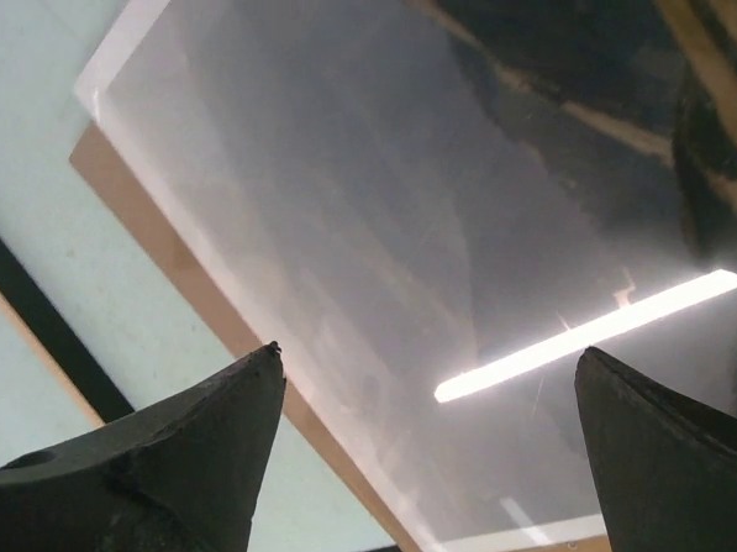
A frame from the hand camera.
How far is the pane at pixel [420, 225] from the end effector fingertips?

approx 7.5 centimeters

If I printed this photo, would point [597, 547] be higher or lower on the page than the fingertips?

lower

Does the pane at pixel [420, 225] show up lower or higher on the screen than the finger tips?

higher

